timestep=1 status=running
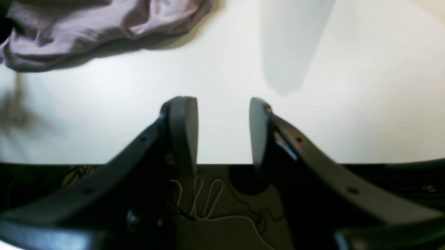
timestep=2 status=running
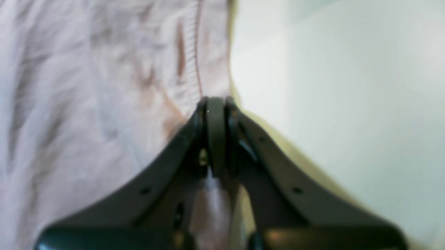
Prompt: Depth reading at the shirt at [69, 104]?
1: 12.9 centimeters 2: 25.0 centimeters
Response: 1

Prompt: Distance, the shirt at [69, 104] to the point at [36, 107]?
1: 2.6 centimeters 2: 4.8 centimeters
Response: 1

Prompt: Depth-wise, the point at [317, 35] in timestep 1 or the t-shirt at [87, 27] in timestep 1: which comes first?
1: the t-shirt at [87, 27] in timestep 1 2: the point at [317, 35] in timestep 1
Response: 1

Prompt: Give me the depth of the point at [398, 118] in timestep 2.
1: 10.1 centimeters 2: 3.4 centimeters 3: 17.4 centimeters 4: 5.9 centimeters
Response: 1

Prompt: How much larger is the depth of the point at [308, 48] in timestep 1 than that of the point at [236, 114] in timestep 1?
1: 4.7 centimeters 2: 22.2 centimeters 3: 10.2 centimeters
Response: 1

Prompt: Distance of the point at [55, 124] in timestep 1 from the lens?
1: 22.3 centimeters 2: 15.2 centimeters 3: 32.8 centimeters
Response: 1

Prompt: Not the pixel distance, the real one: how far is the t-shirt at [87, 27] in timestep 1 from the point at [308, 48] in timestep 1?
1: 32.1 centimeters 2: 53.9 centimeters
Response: 1

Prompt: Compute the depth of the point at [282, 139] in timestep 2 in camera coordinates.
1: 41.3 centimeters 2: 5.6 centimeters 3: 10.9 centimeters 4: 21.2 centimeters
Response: 3

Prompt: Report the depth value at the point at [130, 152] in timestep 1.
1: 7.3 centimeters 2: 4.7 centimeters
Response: 1

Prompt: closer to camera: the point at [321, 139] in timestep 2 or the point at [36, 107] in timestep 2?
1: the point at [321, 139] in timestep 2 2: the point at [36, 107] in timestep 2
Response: 1

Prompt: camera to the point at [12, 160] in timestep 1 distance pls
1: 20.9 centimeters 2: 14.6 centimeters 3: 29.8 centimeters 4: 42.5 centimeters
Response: 1

